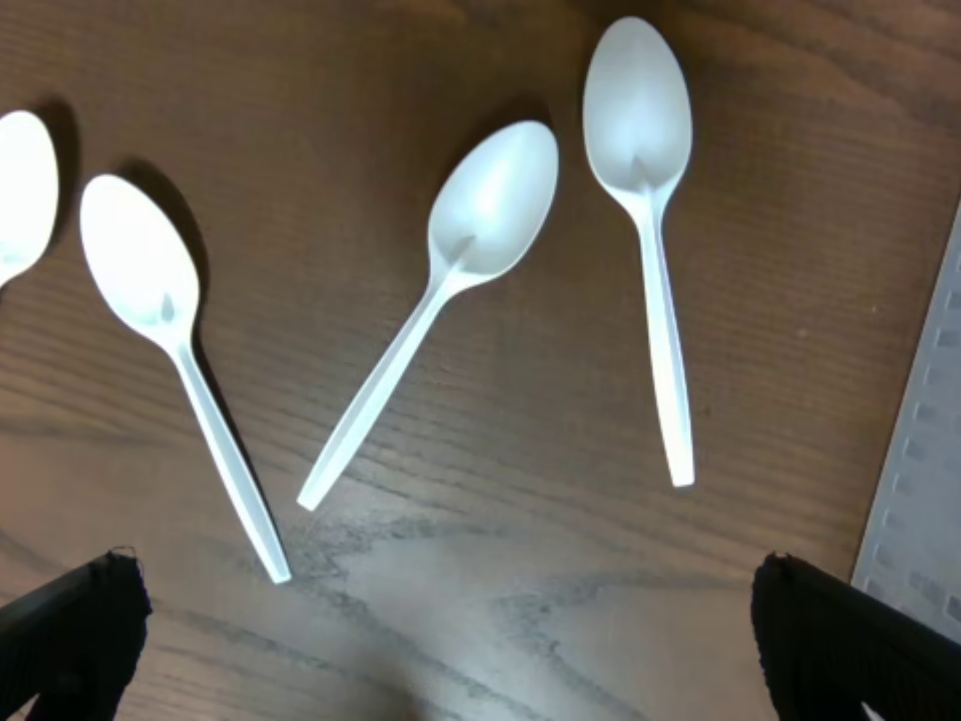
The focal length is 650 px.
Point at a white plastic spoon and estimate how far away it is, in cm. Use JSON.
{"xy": [491, 203], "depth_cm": 23.0}
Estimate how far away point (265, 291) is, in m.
0.248
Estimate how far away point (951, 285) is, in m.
0.228
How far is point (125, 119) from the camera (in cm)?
24.3
